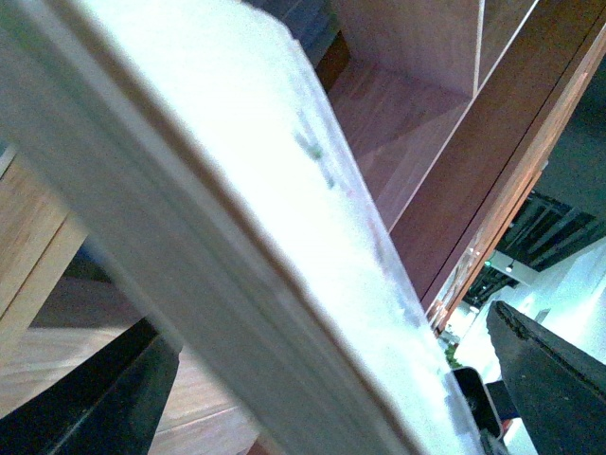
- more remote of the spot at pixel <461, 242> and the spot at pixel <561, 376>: The spot at pixel <461, 242>.
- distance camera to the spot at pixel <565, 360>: 7.7 cm.
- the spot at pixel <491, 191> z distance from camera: 88.4 cm.
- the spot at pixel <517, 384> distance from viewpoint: 9.0 cm.
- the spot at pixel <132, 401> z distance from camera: 7.6 cm.
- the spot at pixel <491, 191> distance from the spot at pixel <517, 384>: 89.6 cm.
